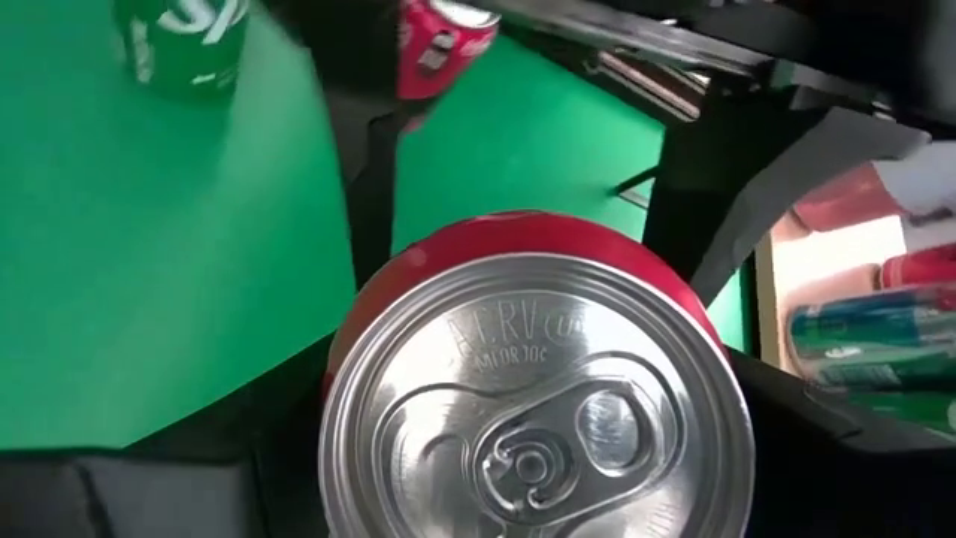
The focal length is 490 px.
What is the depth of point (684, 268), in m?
0.121
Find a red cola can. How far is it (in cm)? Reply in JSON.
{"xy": [535, 410], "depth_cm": 6.6}
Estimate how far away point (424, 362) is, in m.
0.067
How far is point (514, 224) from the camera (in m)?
0.073
